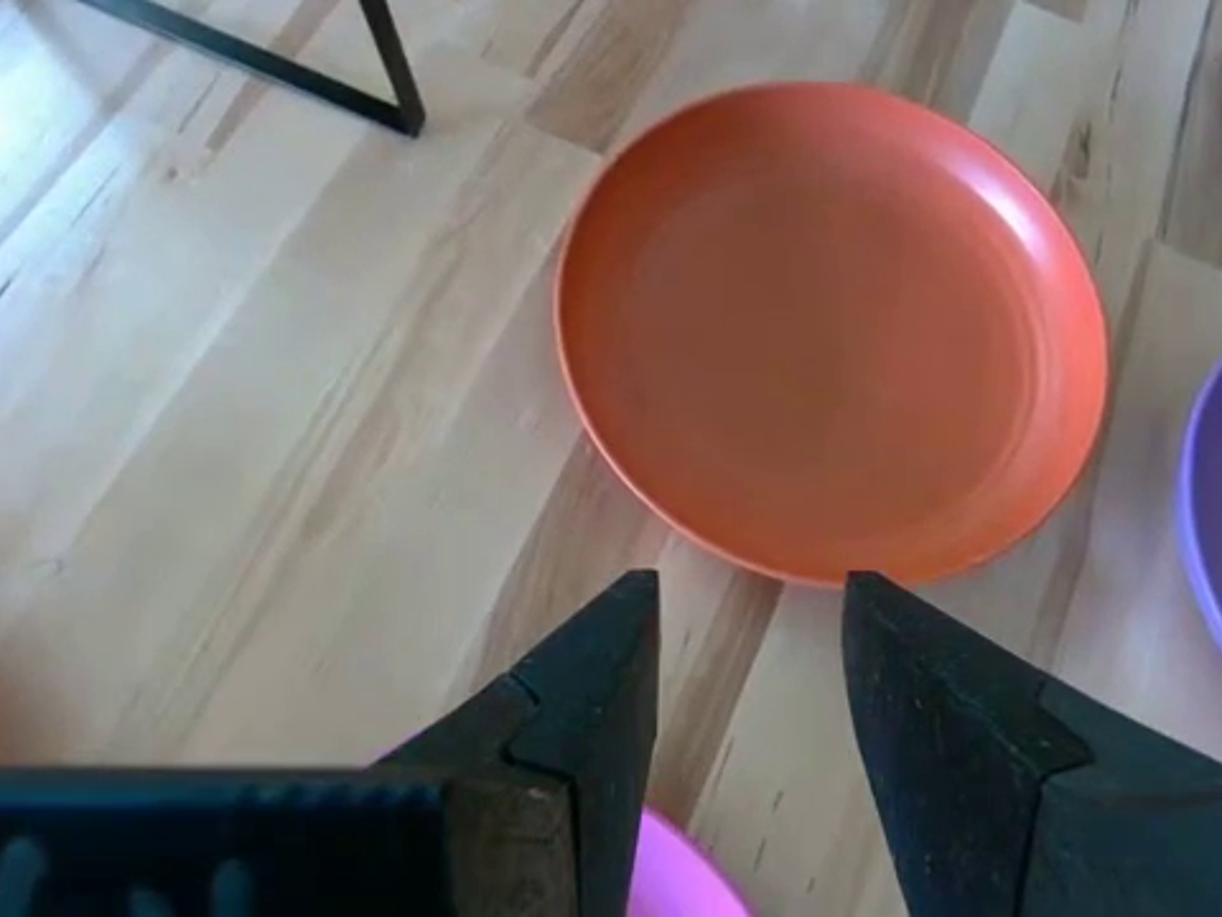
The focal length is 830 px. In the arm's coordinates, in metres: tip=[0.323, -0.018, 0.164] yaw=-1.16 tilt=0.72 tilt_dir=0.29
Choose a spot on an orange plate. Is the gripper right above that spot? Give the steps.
Orange plate: pixel (831, 332)
Going straight down, the gripper lands at: (668, 714)
Gap right in the picture ≈ 0.061 m
Gap up in the picture ≈ 0.140 m
Picture right, in the arm's axes = (cos(yaw), sin(yaw)) = (cos(-1.16), sin(-1.16)) = (0.399, -0.917)
Picture up, in the arm's axes = (-sin(yaw), cos(yaw)) = (0.917, 0.399)
Move = gap right · picture right + gap up · picture up = 0.061 · (0.399, -0.917) + 0.140 · (0.917, 0.399) = (0.153, 0.000) m
New position = tip + move = (0.323, -0.018) + (0.153, 0.000) = (0.476, -0.018) m
Length of the move = √(0.153² + 0.000²) = 0.153 m
Lined up (within 0.02 m)? 0.153 ≥ 0.02, so no
